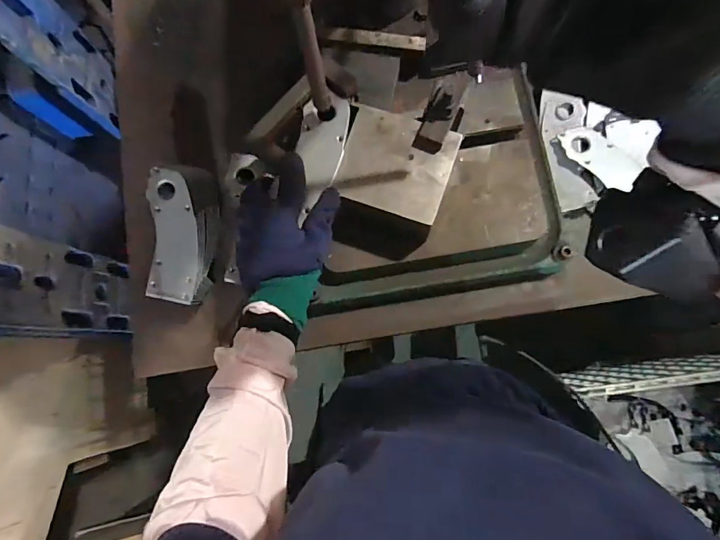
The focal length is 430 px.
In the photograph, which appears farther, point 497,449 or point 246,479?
point 246,479

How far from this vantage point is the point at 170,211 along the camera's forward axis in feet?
1.86

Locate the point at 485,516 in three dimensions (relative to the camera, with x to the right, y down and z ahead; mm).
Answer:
(65, 128, 222)

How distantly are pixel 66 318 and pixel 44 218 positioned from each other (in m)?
0.26

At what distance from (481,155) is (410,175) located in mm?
135

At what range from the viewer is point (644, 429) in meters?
1.05

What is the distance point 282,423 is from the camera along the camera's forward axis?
1.327ft

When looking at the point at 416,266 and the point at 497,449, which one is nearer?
the point at 497,449

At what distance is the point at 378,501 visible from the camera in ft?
0.81

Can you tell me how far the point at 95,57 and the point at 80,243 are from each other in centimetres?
39.1

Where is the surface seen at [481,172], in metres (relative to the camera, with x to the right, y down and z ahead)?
(0.160, -0.129, 0.564)

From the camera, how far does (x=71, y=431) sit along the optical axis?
2.960 feet

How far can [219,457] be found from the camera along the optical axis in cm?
35.1

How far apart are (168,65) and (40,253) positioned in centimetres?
36.2

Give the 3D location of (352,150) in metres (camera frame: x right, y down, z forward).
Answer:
(-0.009, -0.141, 0.502)

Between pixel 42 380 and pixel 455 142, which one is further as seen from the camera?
pixel 42 380

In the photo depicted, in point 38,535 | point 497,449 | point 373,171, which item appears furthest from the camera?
point 38,535

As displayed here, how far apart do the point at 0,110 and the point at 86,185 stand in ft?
0.79

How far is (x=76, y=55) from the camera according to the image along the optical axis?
30.87 inches

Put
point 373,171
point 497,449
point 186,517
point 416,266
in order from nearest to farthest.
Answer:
point 497,449, point 186,517, point 373,171, point 416,266

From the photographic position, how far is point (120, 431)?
3.796 feet

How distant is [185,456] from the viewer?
353 millimetres

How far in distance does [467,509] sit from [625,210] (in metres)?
0.17
